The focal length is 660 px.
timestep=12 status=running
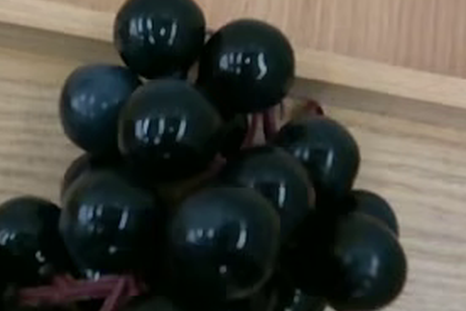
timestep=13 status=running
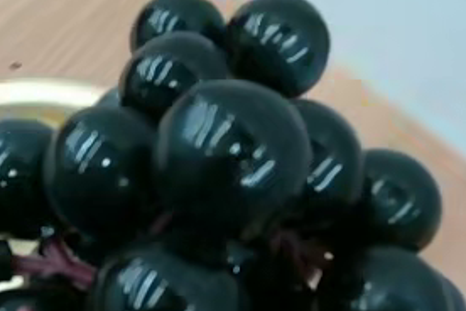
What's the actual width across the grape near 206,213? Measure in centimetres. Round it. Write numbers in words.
two centimetres
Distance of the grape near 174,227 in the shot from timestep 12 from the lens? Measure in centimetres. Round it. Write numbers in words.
twelve centimetres
